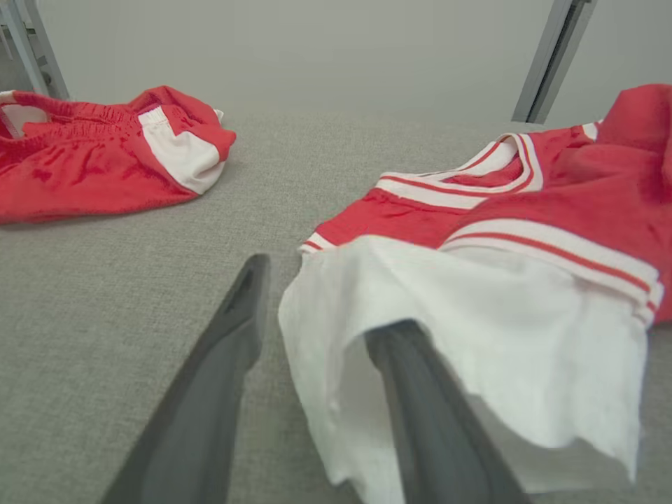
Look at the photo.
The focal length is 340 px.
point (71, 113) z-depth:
28.9 centimetres
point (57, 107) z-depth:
28.9 centimetres
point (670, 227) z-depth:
12.5 centimetres
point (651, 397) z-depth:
14.9 centimetres
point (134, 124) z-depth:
26.9 centimetres
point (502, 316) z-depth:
11.3 centimetres
